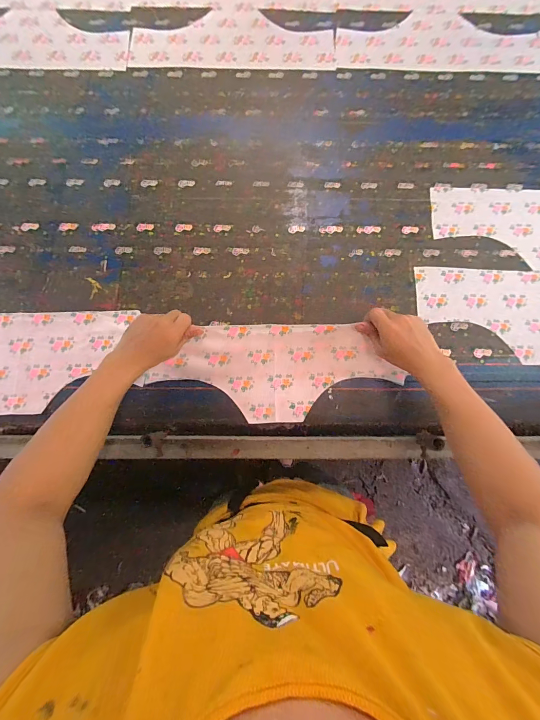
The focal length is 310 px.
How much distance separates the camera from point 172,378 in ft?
1.87

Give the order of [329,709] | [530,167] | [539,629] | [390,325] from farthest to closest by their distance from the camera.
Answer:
[530,167]
[390,325]
[539,629]
[329,709]

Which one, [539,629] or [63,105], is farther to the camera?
[63,105]

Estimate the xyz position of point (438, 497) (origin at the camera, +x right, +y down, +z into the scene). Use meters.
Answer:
(0.782, 0.638, 1.452)

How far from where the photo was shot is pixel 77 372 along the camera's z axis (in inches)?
22.56

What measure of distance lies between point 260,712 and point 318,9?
1203mm

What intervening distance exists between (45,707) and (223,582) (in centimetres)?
14.4

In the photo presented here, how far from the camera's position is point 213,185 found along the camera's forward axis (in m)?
0.65

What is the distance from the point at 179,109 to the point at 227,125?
0.12m

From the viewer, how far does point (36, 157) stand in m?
0.67

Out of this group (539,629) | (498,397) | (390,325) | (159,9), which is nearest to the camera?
(539,629)

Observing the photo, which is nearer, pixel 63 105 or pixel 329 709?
pixel 329 709

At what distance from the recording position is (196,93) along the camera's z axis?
0.70m

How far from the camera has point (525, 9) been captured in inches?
29.77

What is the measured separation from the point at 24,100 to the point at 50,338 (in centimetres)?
56.4

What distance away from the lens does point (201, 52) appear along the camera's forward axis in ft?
2.35

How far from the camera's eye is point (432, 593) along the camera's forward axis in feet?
4.46

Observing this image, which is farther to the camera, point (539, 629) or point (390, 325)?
point (390, 325)

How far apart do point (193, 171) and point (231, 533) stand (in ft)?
2.22

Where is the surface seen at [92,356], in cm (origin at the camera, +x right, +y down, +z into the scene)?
(-32.7, -0.7, 57.7)

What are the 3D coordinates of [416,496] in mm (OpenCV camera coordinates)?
(683, 635, 1457)

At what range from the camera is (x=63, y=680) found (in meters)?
0.19

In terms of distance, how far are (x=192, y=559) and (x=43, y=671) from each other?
0.13 meters
